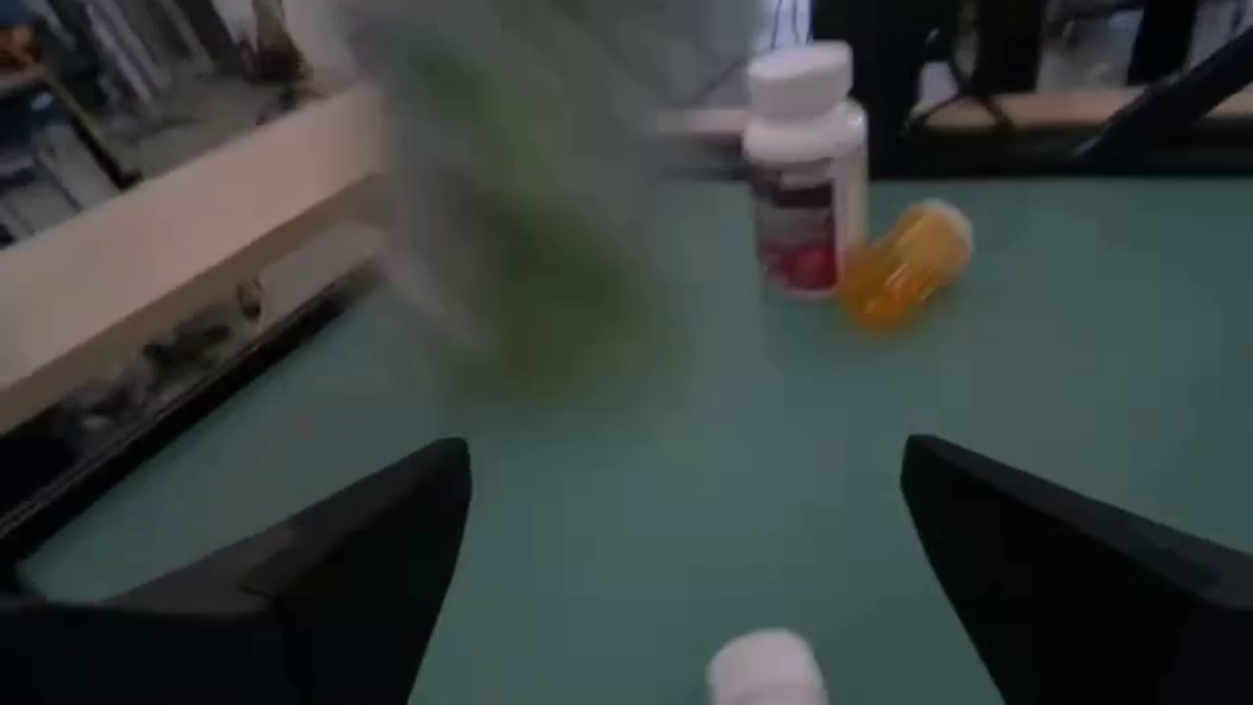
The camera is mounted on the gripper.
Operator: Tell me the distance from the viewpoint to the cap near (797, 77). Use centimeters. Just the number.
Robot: 30.7
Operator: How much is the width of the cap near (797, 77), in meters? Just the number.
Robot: 0.051
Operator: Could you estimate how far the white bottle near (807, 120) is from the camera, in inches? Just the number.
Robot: 12.6
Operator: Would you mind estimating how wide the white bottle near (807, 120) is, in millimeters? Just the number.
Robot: 60
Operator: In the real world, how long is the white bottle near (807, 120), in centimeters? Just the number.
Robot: 13.3
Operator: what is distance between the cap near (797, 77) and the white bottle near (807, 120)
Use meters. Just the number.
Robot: 0.023
